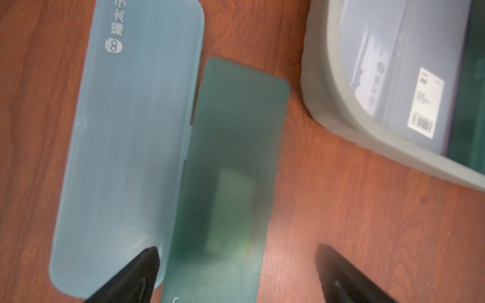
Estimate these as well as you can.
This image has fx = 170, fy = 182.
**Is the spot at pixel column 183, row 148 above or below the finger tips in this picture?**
Above.

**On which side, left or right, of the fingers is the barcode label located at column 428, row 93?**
Right.

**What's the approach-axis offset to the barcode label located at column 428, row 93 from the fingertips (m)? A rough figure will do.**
0.10 m.

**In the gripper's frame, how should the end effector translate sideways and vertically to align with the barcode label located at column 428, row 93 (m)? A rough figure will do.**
0.18 m right and 0.07 m up.

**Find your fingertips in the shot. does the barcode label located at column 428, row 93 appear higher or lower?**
Higher.

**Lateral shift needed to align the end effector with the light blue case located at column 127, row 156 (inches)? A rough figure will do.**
3 in left.

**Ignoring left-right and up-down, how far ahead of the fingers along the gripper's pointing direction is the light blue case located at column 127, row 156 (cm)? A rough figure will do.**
5 cm.

